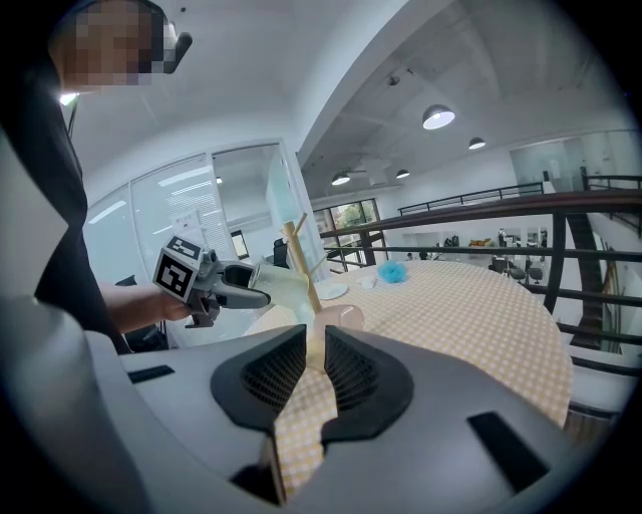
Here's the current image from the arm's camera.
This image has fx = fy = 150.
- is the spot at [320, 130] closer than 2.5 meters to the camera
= Yes
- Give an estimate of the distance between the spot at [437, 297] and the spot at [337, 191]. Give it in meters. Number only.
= 5.286
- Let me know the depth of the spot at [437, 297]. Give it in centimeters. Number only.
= 39.9
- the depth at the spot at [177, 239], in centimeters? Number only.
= 19.5
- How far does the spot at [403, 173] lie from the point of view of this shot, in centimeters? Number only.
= 482.4
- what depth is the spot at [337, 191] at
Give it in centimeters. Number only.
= 514.3
